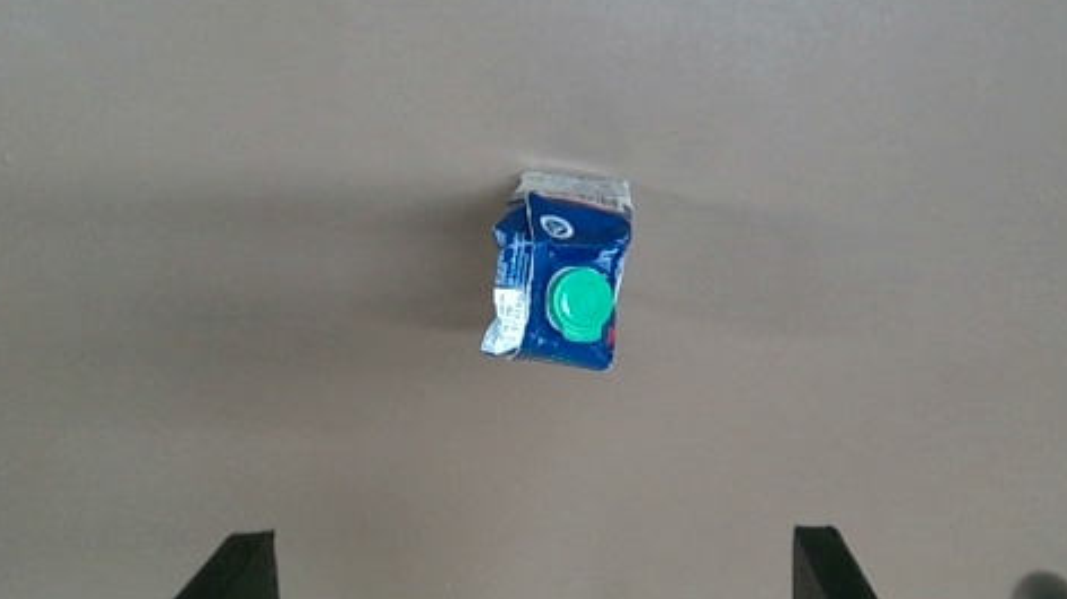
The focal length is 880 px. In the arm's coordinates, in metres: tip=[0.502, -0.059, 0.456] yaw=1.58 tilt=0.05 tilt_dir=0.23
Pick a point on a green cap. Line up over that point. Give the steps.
Green cap: pixel (579, 294)
Where the gripper would land: (559, 260)
Gap right in the image ≈ 0.010 m
Gap up in the image ≈ -0.016 m
Image right, in the arm's axes = (cos(yaw), sin(yaw)) = (cos(1.58), sin(1.58)) = (-0.009, 1.000)
Image up, in the arm's axes = (-sin(yaw), cos(yaw)) = (-1.000, -0.009)
Move = gap right × image right + gap up × image up = 0.010 × (-0.009, 1.000) + (-0.016) × (-1.000, -0.009) = (0.016, 0.010) m
Target = tip + move = (0.502, -0.059) + (0.016, 0.010) = (0.518, -0.049) m
Distance to move = √(0.016² + 0.010²) = 0.019 m
Lined up before the move (within 0.02 m)? 0.019 < 0.02, so yes
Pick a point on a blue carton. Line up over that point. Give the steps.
Blue carton: pixel (566, 231)
Where the gripper would land: (559, 260)
Gap right in the image ≈ 0.003 m
Gap up in the image ≈ 0.012 m
Image right, in the arm's axes = (cos(yaw), sin(yaw)) = (cos(1.58), sin(1.58)) = (-0.009, 1.000)
Image up, in the arm's axes = (-sin(yaw), cos(yaw)) = (-1.000, -0.009)
Move = gap right × image right + gap up × image up = 0.003 × (-0.009, 1.000) + 0.012 × (-1.000, -0.009) = (-0.012, 0.003) m
Target = tip + move = (0.502, -0.059) + (-0.012, 0.003) = (0.490, -0.056) m
Distance to move = √((-0.012)² + 0.003²) = 0.012 m
Lined up before the move (within 0.02 m)? 0.012 < 0.02, so yes
